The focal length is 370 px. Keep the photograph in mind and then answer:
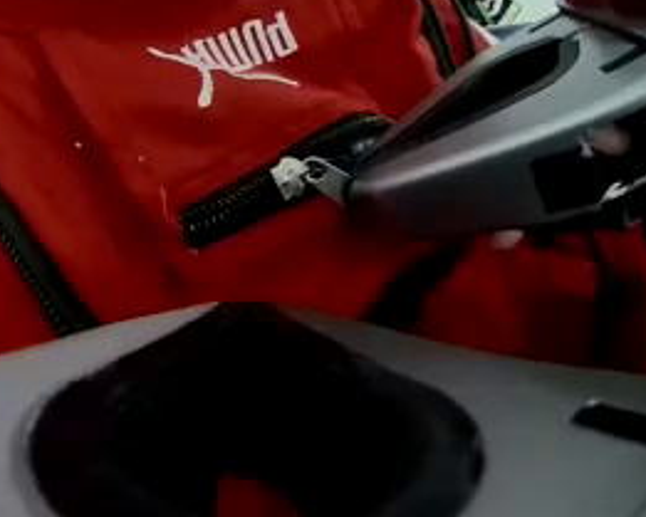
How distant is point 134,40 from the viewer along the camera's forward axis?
0.389ft

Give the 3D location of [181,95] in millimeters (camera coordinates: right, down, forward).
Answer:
(-52, -59, 123)

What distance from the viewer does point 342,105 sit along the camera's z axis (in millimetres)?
160

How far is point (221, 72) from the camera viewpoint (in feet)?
0.455

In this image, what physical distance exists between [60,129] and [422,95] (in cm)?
17.6

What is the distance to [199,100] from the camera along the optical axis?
0.416ft

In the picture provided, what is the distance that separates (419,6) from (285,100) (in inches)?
4.08

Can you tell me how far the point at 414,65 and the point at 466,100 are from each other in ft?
0.213

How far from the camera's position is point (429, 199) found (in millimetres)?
123

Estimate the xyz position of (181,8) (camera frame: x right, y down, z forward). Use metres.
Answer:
(-0.058, -0.105, 0.126)

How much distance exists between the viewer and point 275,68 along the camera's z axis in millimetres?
159

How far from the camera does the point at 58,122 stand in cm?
9.6

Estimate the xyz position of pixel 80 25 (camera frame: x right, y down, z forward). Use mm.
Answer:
(-91, -83, 102)

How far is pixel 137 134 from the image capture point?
0.367ft

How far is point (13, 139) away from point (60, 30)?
0.166ft

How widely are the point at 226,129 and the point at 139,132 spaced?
0.111 feet

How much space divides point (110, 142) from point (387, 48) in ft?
0.493

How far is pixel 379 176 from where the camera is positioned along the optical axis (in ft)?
0.409
